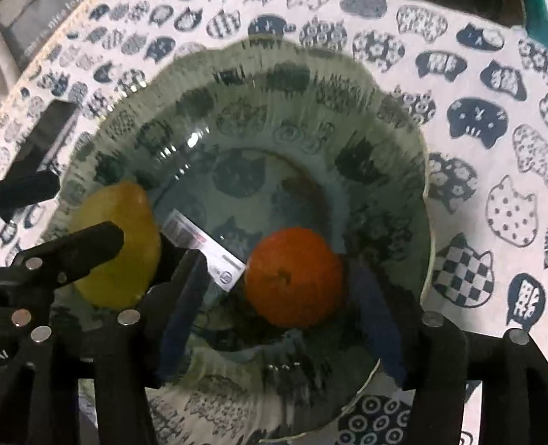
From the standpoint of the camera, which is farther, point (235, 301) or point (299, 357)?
point (235, 301)

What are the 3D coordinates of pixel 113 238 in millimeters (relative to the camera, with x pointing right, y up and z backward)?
(-72, -9, -128)

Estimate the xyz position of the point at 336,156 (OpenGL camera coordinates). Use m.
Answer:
(0.039, 0.041, -0.190)

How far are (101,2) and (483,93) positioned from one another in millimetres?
503

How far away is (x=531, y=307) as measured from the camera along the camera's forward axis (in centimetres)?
12.8

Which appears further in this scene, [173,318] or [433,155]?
[433,155]

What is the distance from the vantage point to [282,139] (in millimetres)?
211

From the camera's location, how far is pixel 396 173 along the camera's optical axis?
16.8cm

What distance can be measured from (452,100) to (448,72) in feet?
0.084

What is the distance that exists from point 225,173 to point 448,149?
149 millimetres

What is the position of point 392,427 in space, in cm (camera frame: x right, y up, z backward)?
(5.6, -10.2, -12.1)

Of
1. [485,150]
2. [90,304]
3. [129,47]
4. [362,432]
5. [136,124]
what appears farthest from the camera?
[129,47]

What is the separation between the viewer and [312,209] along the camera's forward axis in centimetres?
18.7

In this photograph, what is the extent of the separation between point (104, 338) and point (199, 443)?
0.431 ft

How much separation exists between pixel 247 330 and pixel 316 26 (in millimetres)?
232

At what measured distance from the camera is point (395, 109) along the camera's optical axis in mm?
134

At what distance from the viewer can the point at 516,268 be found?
0.431 feet

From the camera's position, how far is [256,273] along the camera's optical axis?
0.459ft

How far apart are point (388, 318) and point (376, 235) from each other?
0.087 m

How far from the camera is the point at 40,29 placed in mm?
329

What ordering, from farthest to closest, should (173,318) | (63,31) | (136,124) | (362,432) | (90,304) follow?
(63,31), (136,124), (90,304), (362,432), (173,318)

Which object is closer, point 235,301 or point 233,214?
point 235,301

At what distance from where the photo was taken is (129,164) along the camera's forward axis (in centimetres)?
22.3
